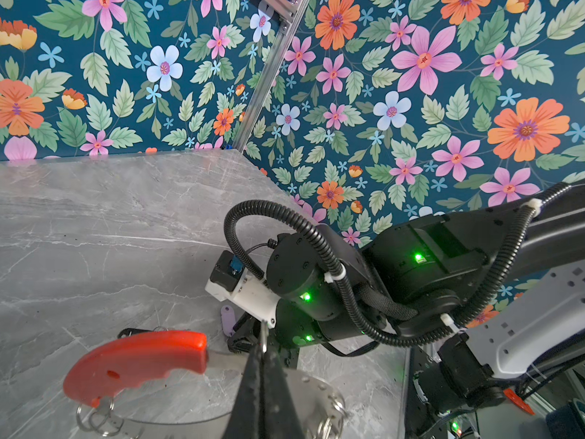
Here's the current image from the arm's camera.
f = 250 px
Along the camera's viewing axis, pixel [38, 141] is 39 cm out.
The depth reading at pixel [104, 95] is 44 cm.
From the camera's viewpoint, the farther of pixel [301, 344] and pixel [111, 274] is pixel [111, 274].
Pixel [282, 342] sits 27 cm from the camera.
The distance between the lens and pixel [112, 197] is 41 cm.
